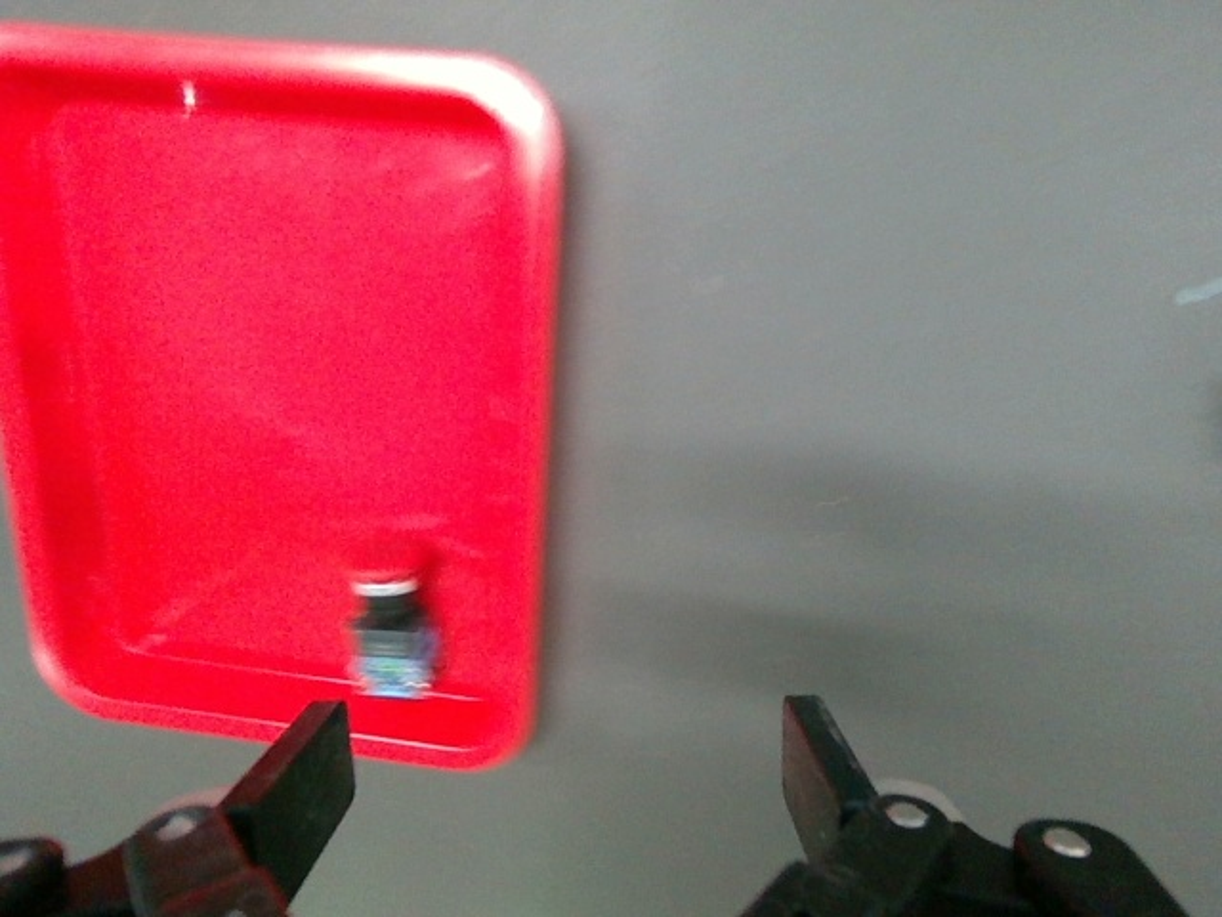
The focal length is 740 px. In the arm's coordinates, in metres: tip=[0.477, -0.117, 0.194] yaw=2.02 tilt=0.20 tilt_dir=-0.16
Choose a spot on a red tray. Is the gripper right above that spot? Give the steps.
Red tray: at (277, 253)
Spot straight below the gripper: (641, 494)
Gap right in the picture ~ -0.167 m
Gap up in the picture ~ 0.116 m
Picture right, in the arm's axes = (cos(yaw), sin(yaw)) = (cos(2.02), sin(2.02)) = (-0.434, 0.901)
Picture up, in the arm's axes = (-sin(yaw), cos(yaw)) = (-0.901, -0.434)
Move = gap right * picture right + gap up * picture up = -0.167 * (-0.434, 0.901) + 0.116 * (-0.901, -0.434) = (-0.032, -0.201) m
Target = tip + move = (0.477, -0.117) + (-0.032, -0.201) = (0.445, -0.318) m
Distance to move = sqrt((-0.032)**2 + (-0.201)**2) = 0.204 m
Lined up (within 0.02 m)? 0.204 >= 0.02, so no
